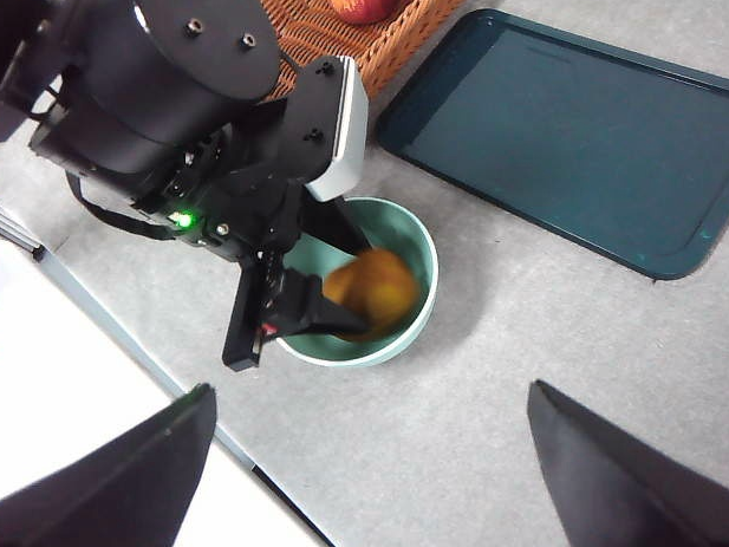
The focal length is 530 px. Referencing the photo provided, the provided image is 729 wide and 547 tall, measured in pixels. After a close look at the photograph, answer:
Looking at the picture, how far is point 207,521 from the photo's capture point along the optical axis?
1.174 feet

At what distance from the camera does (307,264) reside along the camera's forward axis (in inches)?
15.15

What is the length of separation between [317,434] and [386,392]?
55 mm

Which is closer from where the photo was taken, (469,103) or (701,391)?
(701,391)

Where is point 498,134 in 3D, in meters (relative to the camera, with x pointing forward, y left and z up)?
(0.418, -0.105, 0.110)

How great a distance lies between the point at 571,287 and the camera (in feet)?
1.162

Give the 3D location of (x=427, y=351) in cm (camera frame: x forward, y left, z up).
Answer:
(36.4, -4.3, -5.4)

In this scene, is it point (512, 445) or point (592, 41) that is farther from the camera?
point (592, 41)

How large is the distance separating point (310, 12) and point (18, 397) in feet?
1.448

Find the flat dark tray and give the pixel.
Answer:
[564, 136]

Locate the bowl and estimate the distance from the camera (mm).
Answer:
(416, 255), 364 mm

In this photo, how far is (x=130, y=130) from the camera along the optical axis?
0.198 metres

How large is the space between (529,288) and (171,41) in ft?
0.888

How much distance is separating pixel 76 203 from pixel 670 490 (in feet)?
1.855

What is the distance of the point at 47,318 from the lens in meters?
0.473

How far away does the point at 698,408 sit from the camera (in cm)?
30.4

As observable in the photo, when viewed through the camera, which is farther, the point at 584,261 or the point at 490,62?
the point at 490,62

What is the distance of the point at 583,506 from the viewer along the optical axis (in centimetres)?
9.6

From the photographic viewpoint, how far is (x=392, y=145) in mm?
442
